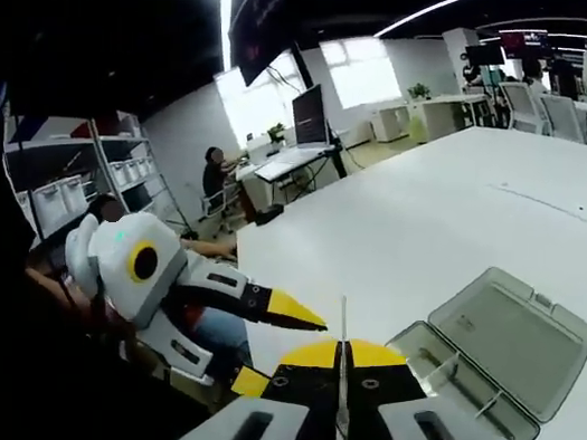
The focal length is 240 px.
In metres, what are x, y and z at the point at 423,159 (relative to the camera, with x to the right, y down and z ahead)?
(0.434, -0.218, 0.705)

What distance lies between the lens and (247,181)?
8.654ft

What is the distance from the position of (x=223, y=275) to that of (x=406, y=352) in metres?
0.190

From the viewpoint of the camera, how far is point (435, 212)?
0.405 m

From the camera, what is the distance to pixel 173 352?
134 millimetres

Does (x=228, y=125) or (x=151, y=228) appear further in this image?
(x=228, y=125)

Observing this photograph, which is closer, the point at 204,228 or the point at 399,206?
the point at 399,206

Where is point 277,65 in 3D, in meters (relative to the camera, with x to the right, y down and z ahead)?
(-0.458, -3.190, 4.143)

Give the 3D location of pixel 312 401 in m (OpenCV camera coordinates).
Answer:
(0.003, 0.055, 0.057)

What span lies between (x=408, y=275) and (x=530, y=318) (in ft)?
0.614

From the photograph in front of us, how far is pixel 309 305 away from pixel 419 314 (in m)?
0.164

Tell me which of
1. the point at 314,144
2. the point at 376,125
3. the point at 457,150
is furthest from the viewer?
the point at 376,125

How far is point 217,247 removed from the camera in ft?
3.642

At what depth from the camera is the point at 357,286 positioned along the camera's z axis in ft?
1.088

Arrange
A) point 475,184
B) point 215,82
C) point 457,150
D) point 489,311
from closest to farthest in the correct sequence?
point 489,311 < point 475,184 < point 457,150 < point 215,82

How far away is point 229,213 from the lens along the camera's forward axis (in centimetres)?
404.8

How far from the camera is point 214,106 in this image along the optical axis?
421.1cm

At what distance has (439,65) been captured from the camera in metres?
4.345

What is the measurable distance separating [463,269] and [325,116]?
69.3 cm

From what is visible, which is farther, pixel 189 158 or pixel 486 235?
pixel 189 158

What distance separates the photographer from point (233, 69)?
4039 mm

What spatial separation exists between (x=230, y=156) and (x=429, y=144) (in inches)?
165.92

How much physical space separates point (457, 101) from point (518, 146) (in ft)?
10.470
